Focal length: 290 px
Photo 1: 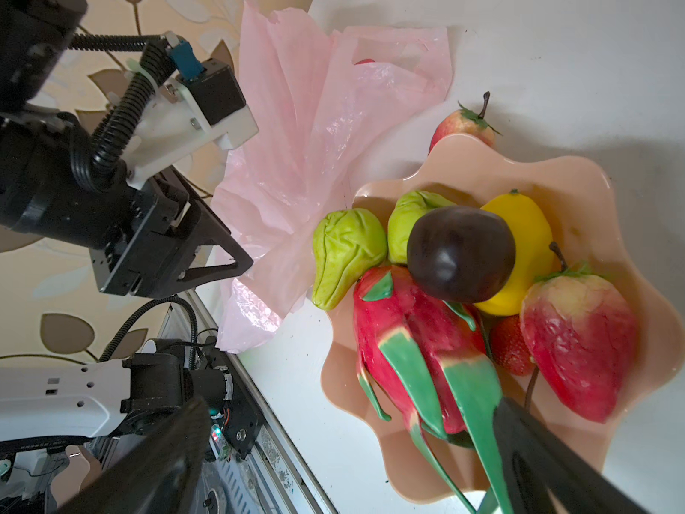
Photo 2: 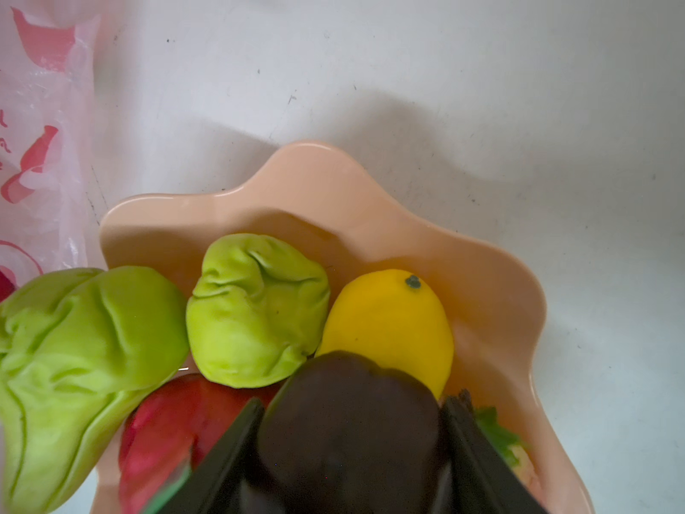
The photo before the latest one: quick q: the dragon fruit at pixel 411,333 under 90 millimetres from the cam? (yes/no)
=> no
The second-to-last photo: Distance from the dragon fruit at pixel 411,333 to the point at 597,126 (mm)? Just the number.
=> 220
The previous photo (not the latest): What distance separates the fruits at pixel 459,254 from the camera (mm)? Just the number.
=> 160
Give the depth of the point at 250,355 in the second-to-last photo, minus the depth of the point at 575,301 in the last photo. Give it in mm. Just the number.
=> 290
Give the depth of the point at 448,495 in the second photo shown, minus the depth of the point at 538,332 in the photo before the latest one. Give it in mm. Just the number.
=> -91
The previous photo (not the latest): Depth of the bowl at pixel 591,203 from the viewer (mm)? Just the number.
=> 174
